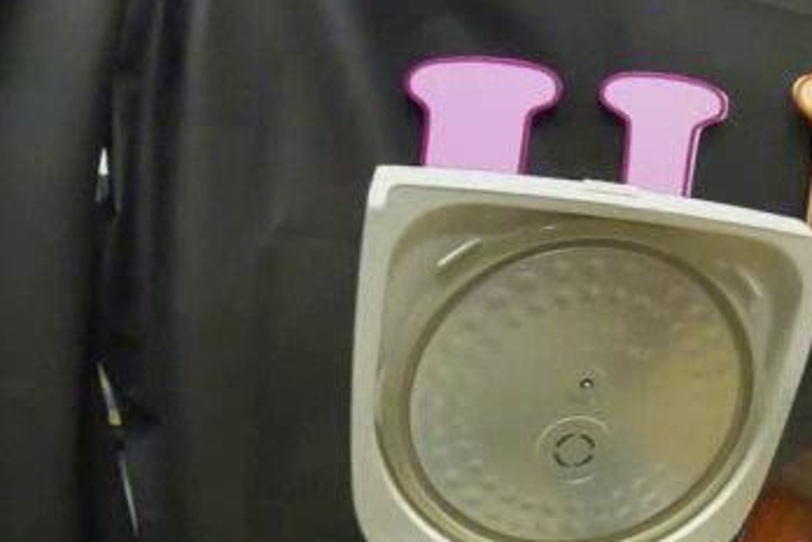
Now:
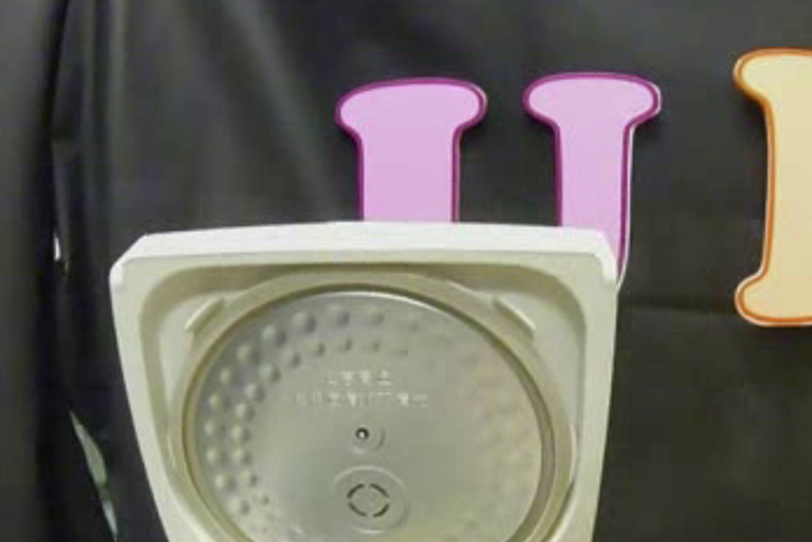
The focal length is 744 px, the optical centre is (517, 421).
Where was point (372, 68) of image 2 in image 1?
[448, 43]
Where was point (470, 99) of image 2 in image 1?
[546, 84]
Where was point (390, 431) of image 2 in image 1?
[611, 383]
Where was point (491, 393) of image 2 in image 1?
[708, 353]
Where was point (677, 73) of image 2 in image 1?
[741, 84]
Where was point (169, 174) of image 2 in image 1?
[244, 121]
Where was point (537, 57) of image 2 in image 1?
[616, 53]
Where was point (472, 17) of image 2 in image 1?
[555, 7]
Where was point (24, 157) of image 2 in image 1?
[89, 88]
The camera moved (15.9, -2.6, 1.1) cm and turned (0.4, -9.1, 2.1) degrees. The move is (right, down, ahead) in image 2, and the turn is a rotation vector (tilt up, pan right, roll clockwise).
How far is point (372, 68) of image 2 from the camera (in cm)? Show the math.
Same point in image 1: (448, 43)
Lens distortion: too large to triangulate
Estimated depth ≈ 62.1 cm
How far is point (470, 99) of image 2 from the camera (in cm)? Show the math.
Same point in image 1: (546, 84)
Lens distortion: too large to triangulate
Estimated depth ≈ 61.6 cm
